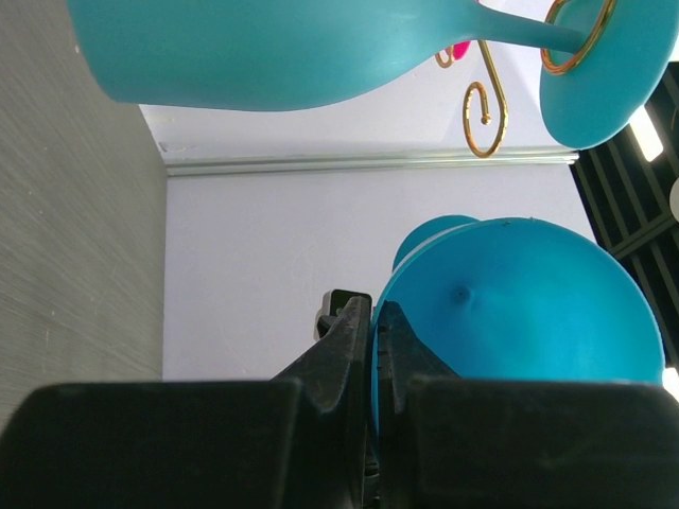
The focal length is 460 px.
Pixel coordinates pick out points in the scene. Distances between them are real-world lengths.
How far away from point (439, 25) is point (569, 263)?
0.086 m

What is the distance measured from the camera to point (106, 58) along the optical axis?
130mm

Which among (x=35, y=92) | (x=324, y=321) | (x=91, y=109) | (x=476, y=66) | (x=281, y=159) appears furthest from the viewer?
(x=281, y=159)

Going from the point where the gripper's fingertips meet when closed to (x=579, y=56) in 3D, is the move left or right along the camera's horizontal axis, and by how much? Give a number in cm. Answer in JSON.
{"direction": "right", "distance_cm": 7.9}

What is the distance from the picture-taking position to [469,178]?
1017 millimetres

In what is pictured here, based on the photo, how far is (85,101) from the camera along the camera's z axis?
0.553 meters

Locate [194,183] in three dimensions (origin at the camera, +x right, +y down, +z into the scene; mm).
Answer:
(-291, -143, 956)

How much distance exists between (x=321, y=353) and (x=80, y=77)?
572mm

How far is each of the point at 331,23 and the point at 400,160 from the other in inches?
35.14

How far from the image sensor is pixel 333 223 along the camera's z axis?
3.099ft

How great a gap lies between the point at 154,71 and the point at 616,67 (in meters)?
0.148

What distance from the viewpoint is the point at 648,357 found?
0.422ft

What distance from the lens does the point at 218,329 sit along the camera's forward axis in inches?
32.87

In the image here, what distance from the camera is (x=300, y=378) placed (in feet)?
0.277

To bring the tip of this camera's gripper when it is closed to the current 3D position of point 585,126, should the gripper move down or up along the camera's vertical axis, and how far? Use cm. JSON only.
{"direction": "up", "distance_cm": 6.7}

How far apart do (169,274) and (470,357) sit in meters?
0.803

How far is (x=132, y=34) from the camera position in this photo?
12.5 cm

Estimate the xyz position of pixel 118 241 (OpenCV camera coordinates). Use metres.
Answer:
(-0.289, -0.017, 0.624)

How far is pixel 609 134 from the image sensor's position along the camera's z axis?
0.154 meters

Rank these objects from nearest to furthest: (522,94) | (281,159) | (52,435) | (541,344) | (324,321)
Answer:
1. (52,435)
2. (541,344)
3. (324,321)
4. (522,94)
5. (281,159)

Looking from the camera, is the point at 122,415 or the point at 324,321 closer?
the point at 122,415

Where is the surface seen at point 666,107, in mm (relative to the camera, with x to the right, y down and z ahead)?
(1484, -668, 1944)

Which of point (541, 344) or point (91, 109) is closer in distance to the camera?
point (541, 344)

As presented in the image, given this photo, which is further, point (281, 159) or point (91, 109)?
point (281, 159)

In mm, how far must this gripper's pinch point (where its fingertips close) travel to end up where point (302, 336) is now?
711

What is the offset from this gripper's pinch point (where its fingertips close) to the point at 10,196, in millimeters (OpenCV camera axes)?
(-269, -64, 232)

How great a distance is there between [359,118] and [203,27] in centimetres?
79.7
